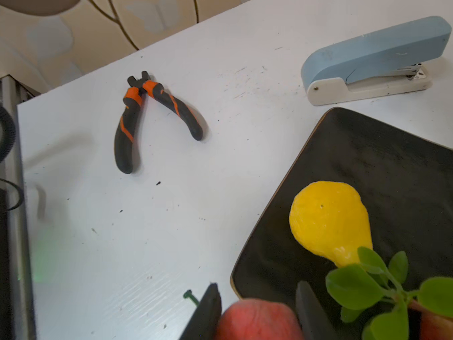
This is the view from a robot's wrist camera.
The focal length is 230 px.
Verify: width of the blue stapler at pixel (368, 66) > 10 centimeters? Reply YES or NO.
NO
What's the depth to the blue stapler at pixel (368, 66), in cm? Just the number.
24.1
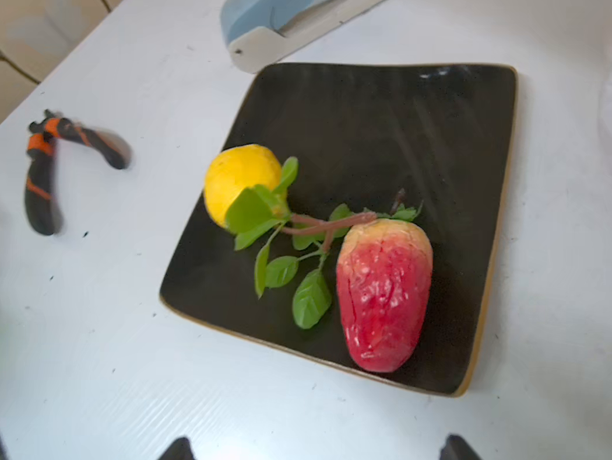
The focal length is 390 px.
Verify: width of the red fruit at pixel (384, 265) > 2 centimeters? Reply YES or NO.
YES
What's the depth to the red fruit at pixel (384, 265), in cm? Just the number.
19.2
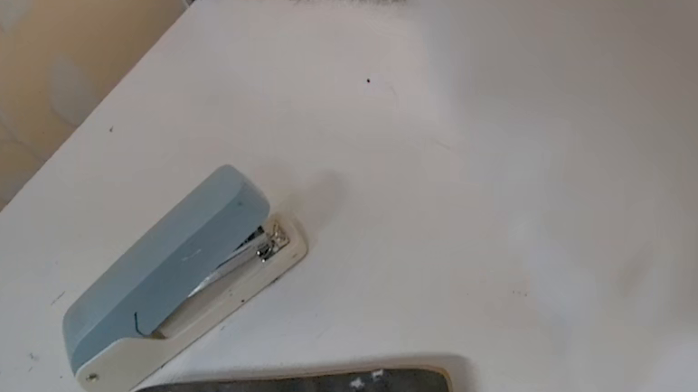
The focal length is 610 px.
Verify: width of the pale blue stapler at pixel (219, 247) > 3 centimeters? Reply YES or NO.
YES
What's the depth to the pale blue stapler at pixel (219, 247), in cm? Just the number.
35.8
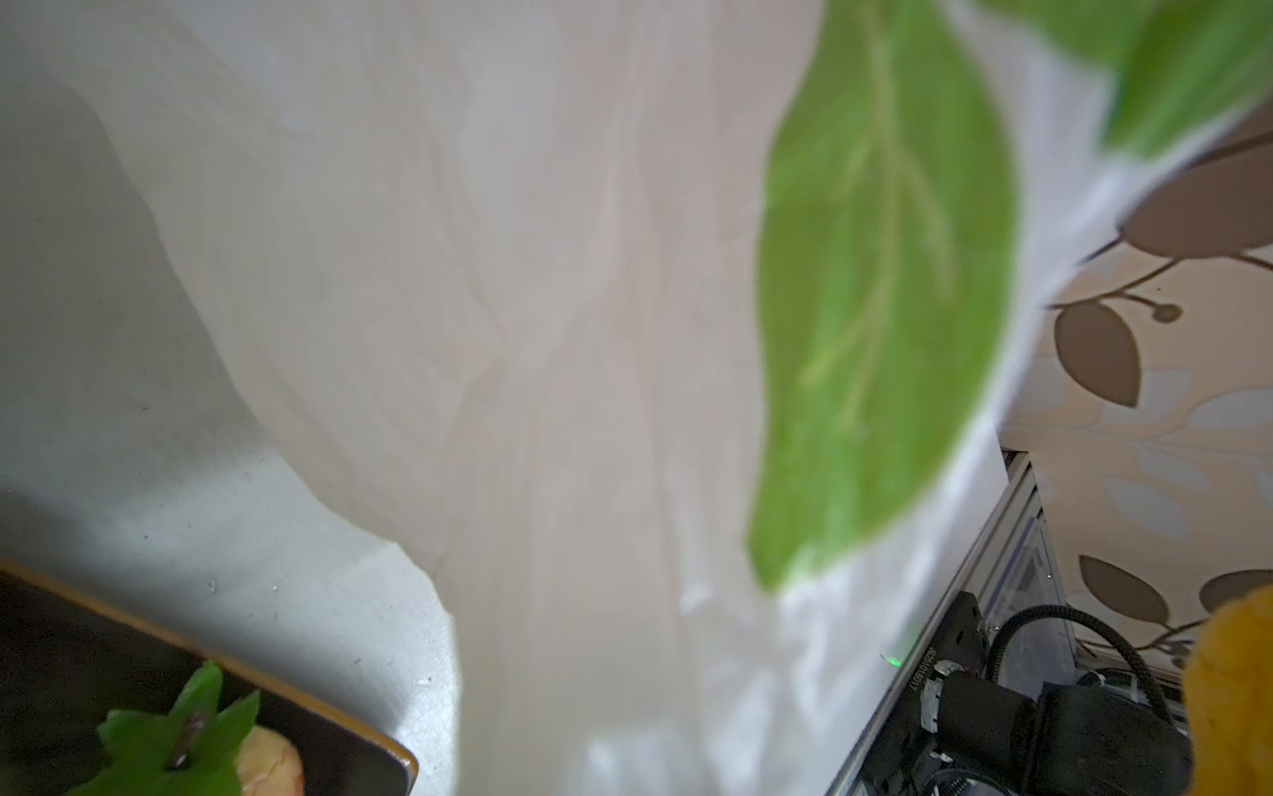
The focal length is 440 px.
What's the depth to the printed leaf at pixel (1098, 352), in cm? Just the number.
44.6
